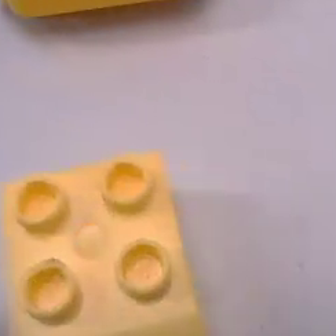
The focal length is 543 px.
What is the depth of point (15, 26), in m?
0.151
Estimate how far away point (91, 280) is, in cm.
9.1
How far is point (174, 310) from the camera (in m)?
0.088
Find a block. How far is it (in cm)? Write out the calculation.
Pixel: (101, 291)
Edges: (10, 315), (194, 288)
Size in pixels = sqrt((194 - 10)**2 + (315 - 288)**2) = 186 px
Physical size ~ 3.1 cm
Distance = focal length * physical size / size in pixels = 543 * 3.1 / 186 = 9.0 cm
